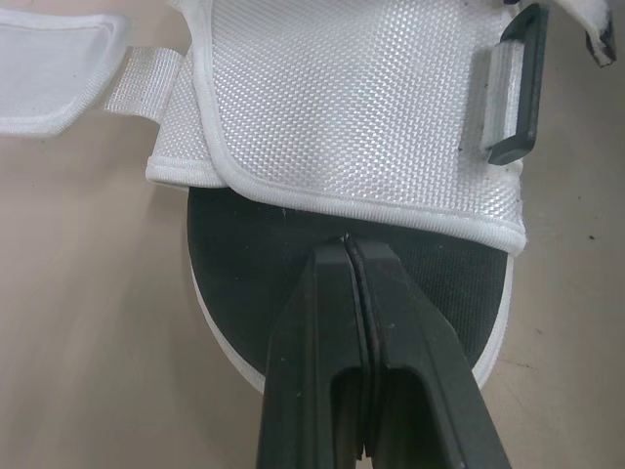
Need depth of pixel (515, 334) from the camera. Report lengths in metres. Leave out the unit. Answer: 0.104
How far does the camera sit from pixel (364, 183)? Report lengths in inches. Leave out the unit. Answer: 3.8
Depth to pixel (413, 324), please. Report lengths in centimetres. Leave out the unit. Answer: 6.2
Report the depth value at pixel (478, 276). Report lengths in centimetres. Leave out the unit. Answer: 9.3
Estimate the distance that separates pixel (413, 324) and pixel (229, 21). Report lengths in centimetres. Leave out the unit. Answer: 10.2
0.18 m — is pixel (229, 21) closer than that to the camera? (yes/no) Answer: Yes.
